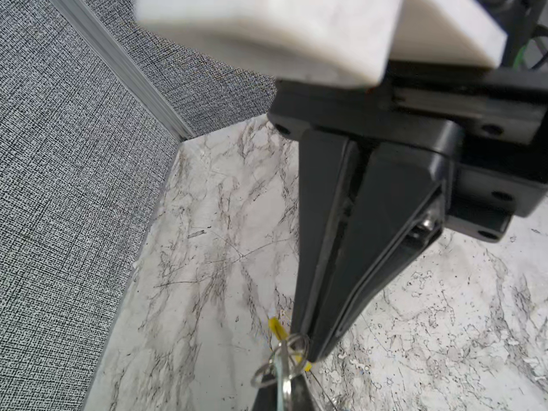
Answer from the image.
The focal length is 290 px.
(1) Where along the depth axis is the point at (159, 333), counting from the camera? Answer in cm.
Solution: Looks like 48.3 centimetres.
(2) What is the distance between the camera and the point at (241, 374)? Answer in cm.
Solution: I'd say 37.9 centimetres.
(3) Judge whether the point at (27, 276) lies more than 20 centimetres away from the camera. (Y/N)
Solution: Y
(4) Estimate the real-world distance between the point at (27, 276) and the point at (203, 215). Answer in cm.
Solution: The distance is about 30.6 centimetres.
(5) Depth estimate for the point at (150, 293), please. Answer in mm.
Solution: Somewhere near 544 millimetres.
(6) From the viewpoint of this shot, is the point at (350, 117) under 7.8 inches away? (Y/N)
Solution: Y
